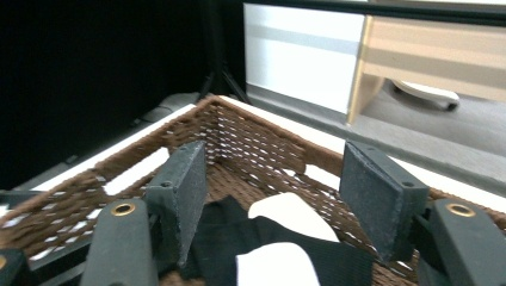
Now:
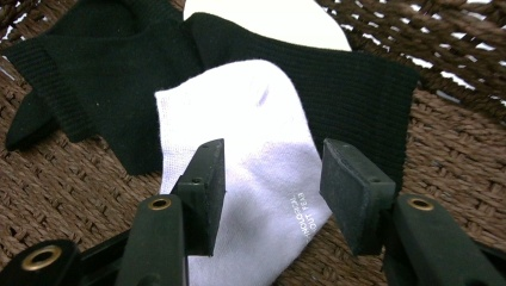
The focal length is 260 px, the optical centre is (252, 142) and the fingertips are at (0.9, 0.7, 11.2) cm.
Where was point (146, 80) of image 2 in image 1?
[231, 248]
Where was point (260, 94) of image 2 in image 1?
[291, 259]
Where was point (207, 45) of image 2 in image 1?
[264, 232]
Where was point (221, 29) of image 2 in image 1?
[271, 225]
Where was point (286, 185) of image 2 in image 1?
out of view
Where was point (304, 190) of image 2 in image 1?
out of view
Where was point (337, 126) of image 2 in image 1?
[332, 282]
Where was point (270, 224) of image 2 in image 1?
out of view
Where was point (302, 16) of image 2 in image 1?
[311, 220]
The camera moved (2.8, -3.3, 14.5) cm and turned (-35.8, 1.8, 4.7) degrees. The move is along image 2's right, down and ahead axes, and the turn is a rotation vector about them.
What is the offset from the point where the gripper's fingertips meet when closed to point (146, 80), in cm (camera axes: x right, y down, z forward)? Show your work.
Same point in image 1: (231, 248)
Lens distortion: small
Corrected for the turn = (231, 248) rotated by (35.8, -1.8, -4.7) degrees = (225, 81)
Parallax in x = 225 - 146 = 79 px
Pixels from centre = 225 - 252 = -27 px
Depth = (focal length * move right - pixels from centre * move ahead) / parallax = (260 * 2.8 - (-27) * 14.5) / 79 = (728 - (-391.5)) / 79 = 1119.5 / 79 = 14.2 cm
Right of the camera = (x - centre x) * depth / focal length = (146 - 252) * 14.2 / 260 = -5.8 cm
Down from the camera = (y - centre y) * depth / focal length = (80 - 142) * 14.2 / 260 = -3.4 cm
From the fingertips = (right, down, depth) - fingertips = (-5.8, -3.4, 14.2) - (0.9, 0.7, 11.2) = (-6.7, -4.1, 3.0) cm
Is that point where the fingertips would close? no
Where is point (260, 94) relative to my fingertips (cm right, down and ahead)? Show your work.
Same point in image 1: (291, 259)
Lens distortion: small
Corrected for the turn = (291, 259) rotated by (35.8, -1.8, -4.7) degrees = (282, 86)
Parallax in x = 282 - 260 = 22 px
Pixels from centre = 282 - 252 = 30 px
Depth = (focal length * move right - pixels from centre * move ahead) / parallax = (260 * 2.8 - 30 * 14.5) / 22 = (728 - 435) / 22 = 293 / 22 = 13.3 cm
Right of the camera = (x - centre x) * depth / focal length = (260 - 252) * 13.3 / 260 = 0.4 cm
Down from the camera = (y - centre y) * depth / focal length = (94 - 142) * 13.3 / 260 = -2.5 cm
From the fingertips = (right, down, depth) - fingertips = (0.4, -2.5, 13.3) - (0.9, 0.7, 11.2) = (-0.5, -3.2, 2.1) cm
Is that point where the fingertips would close? no
